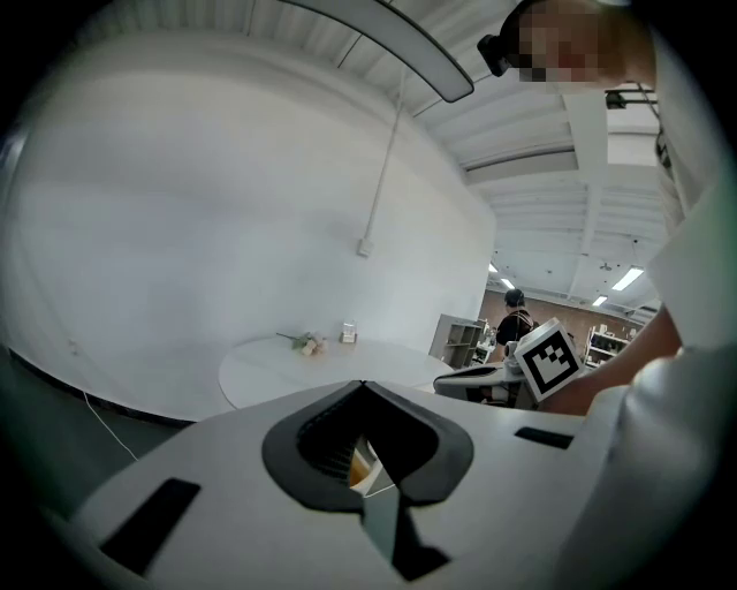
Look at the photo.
The point at (487, 347) is at a depth of 3.65 m.
Comparing the point at (455, 232) and the point at (401, 203), the smaller distance from the camera belongs to the point at (401, 203).
The point at (301, 289) lies at roughly 0.88 m from the camera.
The point at (477, 272) lies at roughly 1.95 m from the camera.
The point at (388, 327) lies at roughly 1.27 m from the camera.
The point at (455, 232) and the point at (301, 289) sit about 1.50 m from each other.
